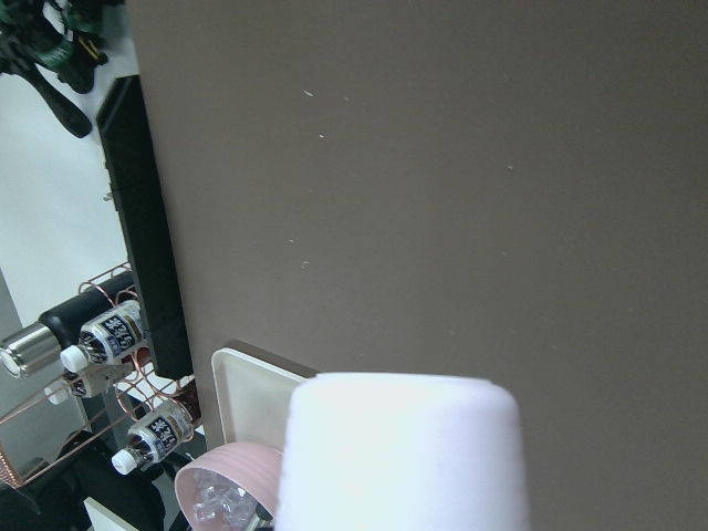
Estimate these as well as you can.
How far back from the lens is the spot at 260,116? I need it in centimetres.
46.9
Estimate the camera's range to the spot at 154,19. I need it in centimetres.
47.9
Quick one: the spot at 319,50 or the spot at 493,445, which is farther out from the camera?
spot at 319,50
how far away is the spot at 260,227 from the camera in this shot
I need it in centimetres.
53.0
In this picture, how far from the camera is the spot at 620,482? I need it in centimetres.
44.7
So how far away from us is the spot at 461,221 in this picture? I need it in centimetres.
41.5
